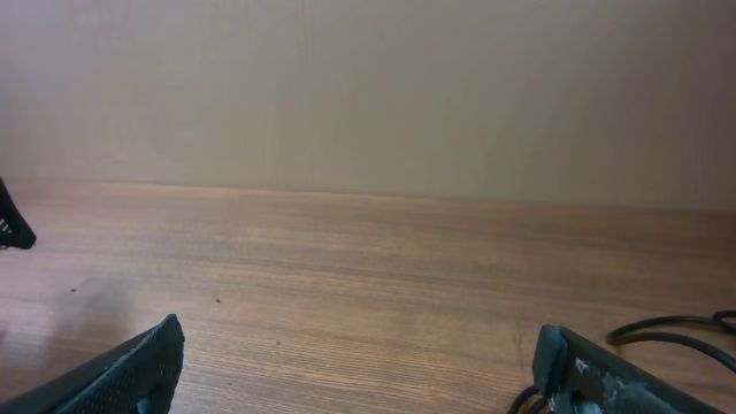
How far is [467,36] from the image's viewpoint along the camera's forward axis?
522 millimetres

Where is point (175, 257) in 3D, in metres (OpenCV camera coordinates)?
(-0.243, 0.065, 0.477)

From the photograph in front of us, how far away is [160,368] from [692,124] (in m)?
0.691

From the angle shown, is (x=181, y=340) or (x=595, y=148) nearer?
(x=181, y=340)

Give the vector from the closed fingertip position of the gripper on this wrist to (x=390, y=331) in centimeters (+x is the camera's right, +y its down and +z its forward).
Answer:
(2.5, 8.4, 25.8)

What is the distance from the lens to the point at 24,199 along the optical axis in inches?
25.95

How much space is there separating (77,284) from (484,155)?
0.573 m

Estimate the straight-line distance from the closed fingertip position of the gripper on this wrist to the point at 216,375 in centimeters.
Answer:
27.2

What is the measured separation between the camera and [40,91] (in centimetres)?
67.4

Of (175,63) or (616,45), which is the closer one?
(616,45)

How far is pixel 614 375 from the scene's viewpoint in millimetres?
69

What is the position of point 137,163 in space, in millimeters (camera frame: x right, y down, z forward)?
(-432, -80, 705)

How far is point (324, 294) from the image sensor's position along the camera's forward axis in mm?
404

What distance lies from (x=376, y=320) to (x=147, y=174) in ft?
1.884

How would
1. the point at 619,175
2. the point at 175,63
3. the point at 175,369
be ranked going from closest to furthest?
1. the point at 175,369
2. the point at 619,175
3. the point at 175,63

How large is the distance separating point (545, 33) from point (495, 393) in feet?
1.516

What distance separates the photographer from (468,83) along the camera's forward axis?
0.548 metres

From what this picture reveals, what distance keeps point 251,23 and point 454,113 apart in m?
0.338

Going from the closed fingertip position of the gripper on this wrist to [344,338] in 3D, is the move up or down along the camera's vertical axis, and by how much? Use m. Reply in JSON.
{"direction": "down", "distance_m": 0.088}

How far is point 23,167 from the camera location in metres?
0.752

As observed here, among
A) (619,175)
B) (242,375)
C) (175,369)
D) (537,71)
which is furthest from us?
(619,175)

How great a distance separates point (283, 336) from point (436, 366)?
0.467ft

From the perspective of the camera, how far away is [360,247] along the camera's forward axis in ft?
1.601

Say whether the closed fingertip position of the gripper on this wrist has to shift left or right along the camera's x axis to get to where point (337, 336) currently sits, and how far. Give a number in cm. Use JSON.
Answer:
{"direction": "left", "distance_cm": 2.5}

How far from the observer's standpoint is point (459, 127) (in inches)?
22.70

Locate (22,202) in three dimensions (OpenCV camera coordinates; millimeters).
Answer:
(-596, -6, 643)

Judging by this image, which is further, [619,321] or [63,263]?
[63,263]
